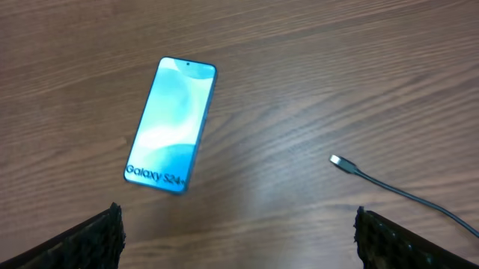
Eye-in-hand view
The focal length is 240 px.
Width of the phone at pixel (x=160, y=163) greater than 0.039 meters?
Yes.
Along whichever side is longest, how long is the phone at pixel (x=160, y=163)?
0.154 meters.
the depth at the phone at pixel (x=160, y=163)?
0.274 meters.
